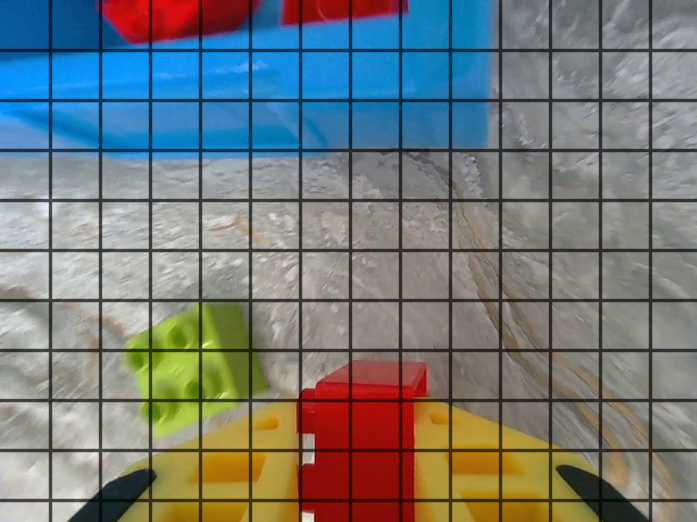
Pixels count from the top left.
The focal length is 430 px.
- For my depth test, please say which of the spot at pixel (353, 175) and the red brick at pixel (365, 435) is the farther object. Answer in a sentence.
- That's the spot at pixel (353, 175).
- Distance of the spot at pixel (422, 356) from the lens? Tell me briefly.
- 12.4 centimeters from the camera.
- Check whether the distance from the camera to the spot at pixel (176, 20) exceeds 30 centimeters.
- no
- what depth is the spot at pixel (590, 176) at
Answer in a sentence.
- That's 11.4 centimeters.
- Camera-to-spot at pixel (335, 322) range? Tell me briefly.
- Roughly 13.3 centimeters from the viewpoint.
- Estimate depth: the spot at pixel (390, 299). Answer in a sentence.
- The camera is 12.8 centimeters from the spot at pixel (390, 299).
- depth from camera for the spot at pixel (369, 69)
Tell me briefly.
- Close to 7.5 centimeters.
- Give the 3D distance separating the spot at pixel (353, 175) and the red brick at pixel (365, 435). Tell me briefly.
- Close to 8.2 centimeters.
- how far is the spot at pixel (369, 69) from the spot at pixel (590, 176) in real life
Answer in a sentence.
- The distance is about 7.4 centimeters.
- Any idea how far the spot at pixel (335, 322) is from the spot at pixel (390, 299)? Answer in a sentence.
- I get 1.9 centimeters.
